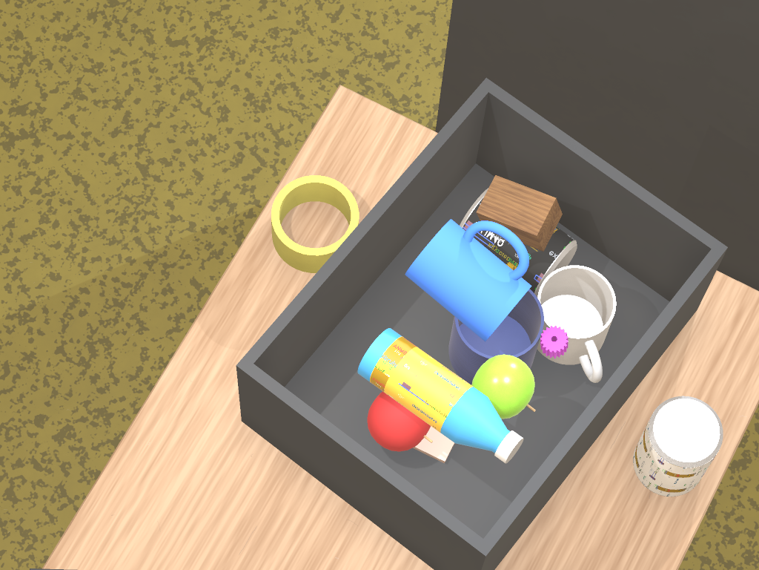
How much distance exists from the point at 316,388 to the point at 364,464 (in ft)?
0.703

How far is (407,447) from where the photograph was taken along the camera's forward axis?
6.635 feet

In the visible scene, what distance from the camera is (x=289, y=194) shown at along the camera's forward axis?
2.129 metres

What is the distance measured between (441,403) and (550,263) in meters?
0.231

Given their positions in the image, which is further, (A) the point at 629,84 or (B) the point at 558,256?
(A) the point at 629,84

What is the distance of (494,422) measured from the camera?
1928 millimetres

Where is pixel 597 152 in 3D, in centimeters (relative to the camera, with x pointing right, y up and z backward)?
(30.8, 18.7, -282.3)

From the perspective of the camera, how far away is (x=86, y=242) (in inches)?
115.89

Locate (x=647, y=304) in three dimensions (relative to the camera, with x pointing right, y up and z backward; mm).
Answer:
(286, -21, -2137)

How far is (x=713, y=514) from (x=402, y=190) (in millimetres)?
1027

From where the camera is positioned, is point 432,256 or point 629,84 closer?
point 432,256

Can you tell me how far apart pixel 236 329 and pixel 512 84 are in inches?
31.96

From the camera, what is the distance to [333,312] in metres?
2.063

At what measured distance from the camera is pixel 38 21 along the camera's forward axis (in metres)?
3.080

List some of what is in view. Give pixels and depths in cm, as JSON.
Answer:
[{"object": "block", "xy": [521, 211], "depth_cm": 204.1}, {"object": "can", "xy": [677, 446], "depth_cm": 196.5}]

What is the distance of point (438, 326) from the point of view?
83.44 inches

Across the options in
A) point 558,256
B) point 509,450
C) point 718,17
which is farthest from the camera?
point 718,17

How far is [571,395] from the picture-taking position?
6.874ft
